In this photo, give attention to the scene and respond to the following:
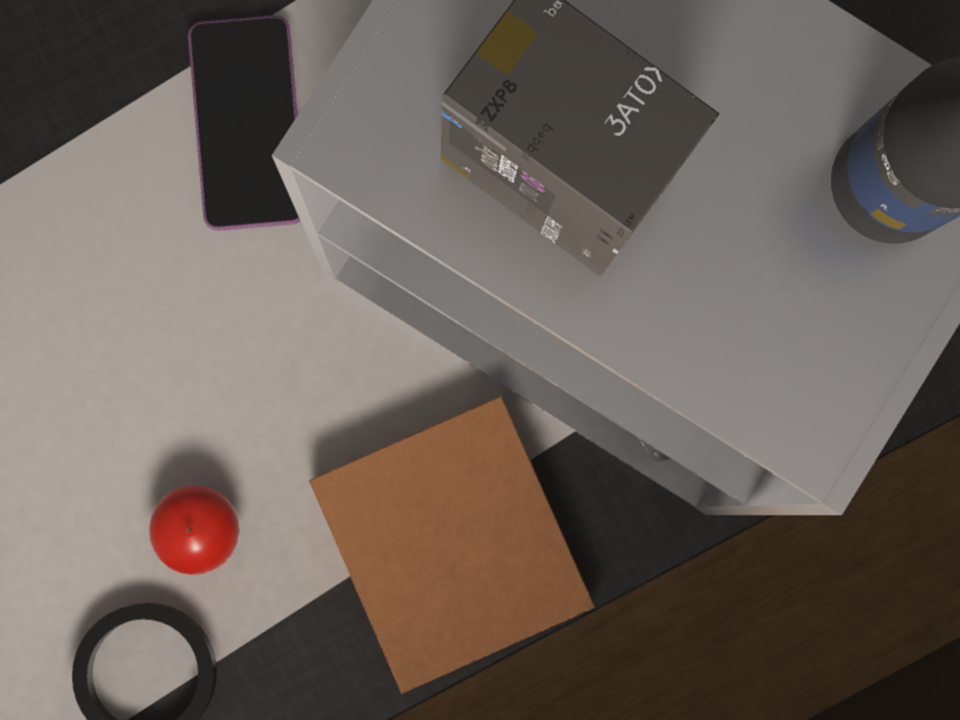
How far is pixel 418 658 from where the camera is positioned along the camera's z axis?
1402 millimetres

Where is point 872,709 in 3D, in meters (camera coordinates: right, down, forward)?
(0.382, 0.341, 2.006)

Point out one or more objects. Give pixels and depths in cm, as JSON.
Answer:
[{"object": "phone", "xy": [242, 119], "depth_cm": 146.0}, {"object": "box", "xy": [569, 127], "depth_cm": 83.2}]

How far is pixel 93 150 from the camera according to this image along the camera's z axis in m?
1.464

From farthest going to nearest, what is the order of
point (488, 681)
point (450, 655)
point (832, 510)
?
point (488, 681), point (450, 655), point (832, 510)

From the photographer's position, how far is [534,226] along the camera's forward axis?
0.977m

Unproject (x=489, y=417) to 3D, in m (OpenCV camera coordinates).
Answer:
(0.007, 0.040, 1.415)

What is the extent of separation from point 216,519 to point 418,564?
14.1 cm

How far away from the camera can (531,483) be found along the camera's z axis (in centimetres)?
141.3

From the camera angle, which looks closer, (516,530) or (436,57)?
(436,57)

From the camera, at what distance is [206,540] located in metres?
1.391

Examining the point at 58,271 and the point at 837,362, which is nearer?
the point at 837,362

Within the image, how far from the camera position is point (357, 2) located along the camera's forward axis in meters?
1.477

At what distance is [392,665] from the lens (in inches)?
55.16

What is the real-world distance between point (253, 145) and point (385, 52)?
0.486 metres

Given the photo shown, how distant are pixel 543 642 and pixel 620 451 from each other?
0.718 meters

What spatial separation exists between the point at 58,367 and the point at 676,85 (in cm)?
73.3

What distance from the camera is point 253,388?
1.454 m
